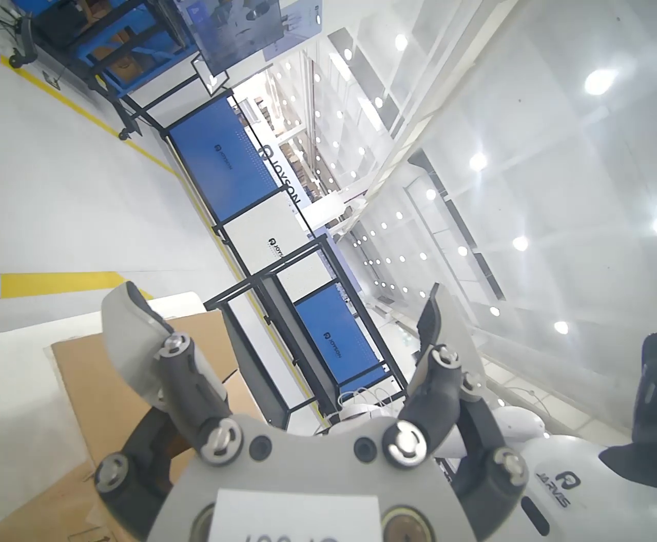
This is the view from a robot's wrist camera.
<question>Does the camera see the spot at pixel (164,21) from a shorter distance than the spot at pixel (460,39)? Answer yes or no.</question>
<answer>Yes</answer>
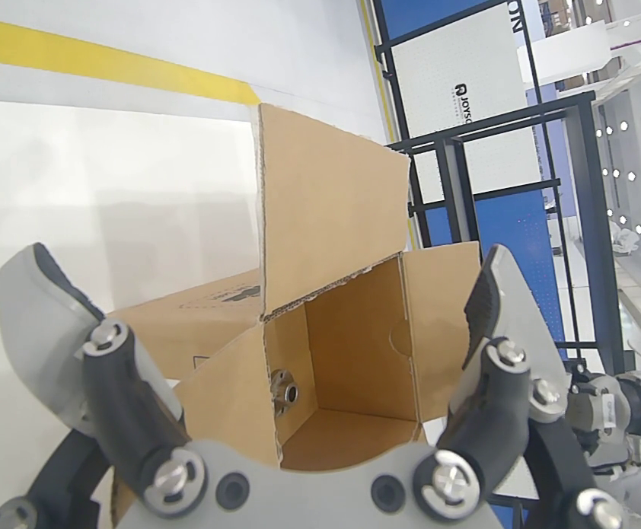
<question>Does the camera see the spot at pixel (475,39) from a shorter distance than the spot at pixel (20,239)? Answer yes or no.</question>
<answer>No</answer>
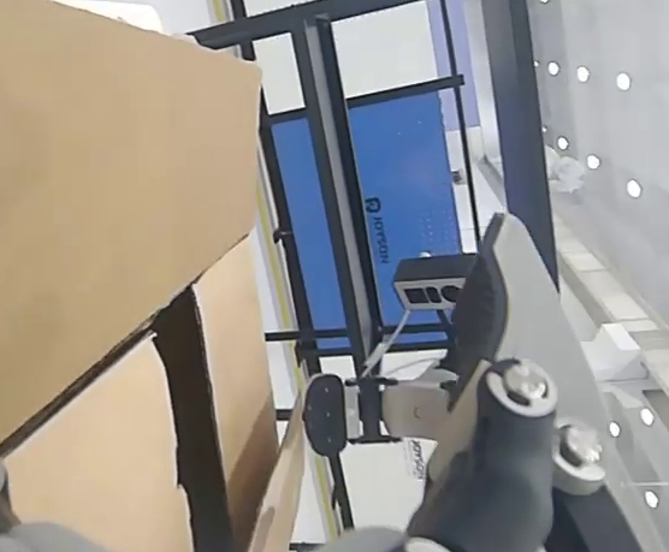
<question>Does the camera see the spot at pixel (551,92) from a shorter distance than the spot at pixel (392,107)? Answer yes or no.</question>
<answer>No</answer>
